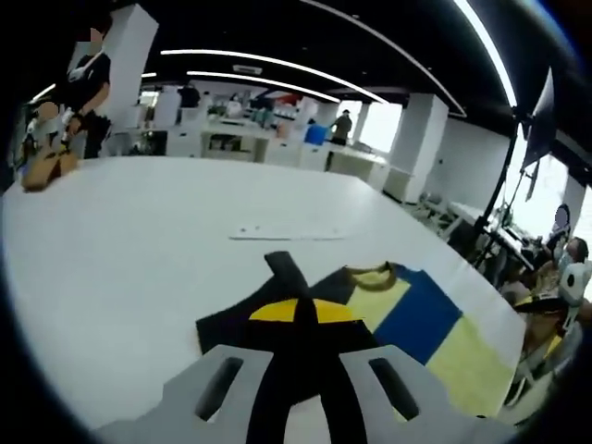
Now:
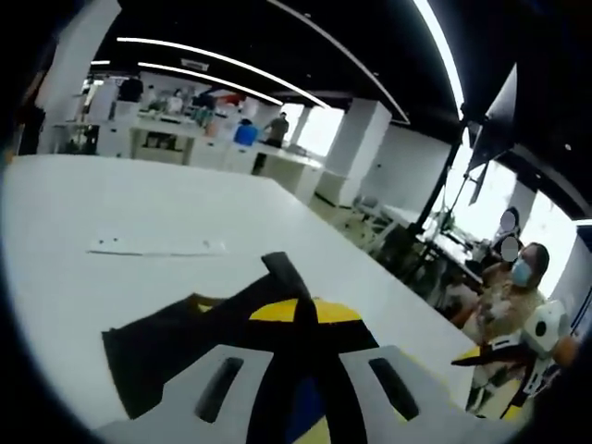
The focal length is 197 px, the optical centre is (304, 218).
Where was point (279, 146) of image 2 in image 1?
[344, 144]
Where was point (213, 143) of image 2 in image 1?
[286, 144]
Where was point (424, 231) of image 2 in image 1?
[489, 224]
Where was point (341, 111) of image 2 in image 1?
[399, 106]
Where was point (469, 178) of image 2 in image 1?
[525, 174]
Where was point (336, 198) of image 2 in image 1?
[402, 195]
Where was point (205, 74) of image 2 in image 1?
[259, 77]
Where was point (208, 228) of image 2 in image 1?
[330, 219]
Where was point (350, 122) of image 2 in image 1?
[409, 117]
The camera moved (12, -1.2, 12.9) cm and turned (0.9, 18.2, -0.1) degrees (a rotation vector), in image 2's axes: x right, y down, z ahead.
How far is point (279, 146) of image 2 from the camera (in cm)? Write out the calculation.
Same point in image 1: (344, 144)
Lens distortion: small
With the camera's turn undone = (344, 144) rotated by (-0.9, -18.2, 0.1) degrees = (281, 148)
Shift in x = 281 - 279 = 2 px, too small to triangulate
Estimated depth ~ 432.1 cm
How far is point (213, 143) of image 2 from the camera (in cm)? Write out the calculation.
Same point in image 1: (286, 144)
Lens distortion: too large to triangulate
Estimated depth ~ 190.5 cm
